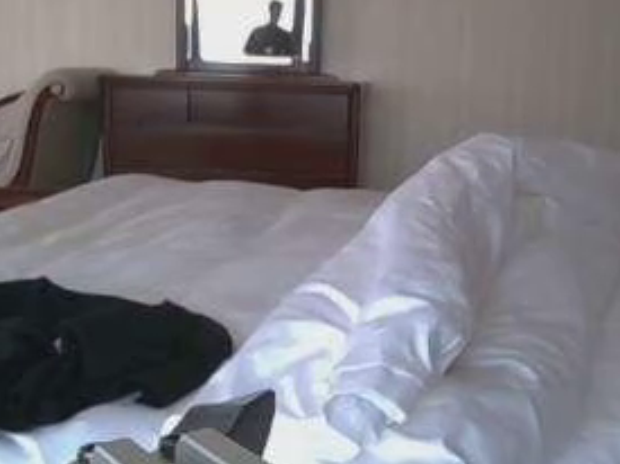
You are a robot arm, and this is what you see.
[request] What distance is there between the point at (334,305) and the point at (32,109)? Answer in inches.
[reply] 126.1in.
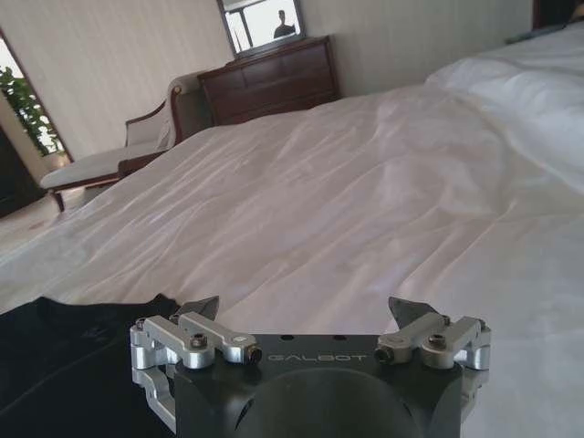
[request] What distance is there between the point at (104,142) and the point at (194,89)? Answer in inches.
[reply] 64.5in.
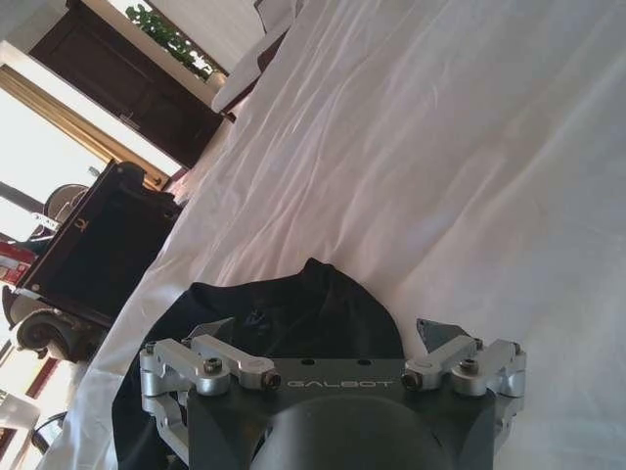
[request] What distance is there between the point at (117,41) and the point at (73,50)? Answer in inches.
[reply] 19.5in.
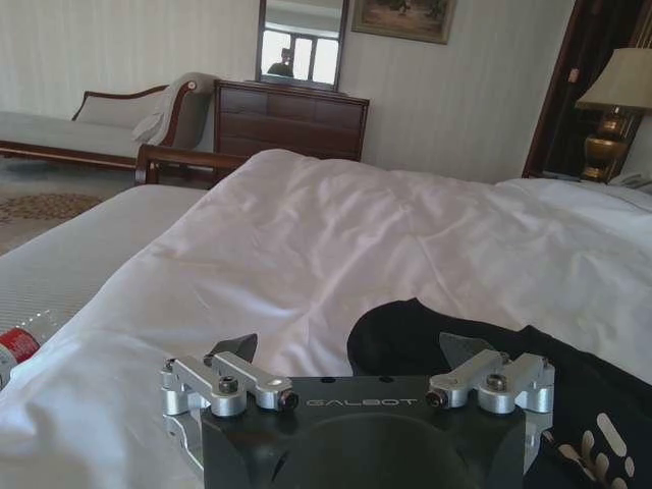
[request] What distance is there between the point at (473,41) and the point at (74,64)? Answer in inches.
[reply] 129.0in.
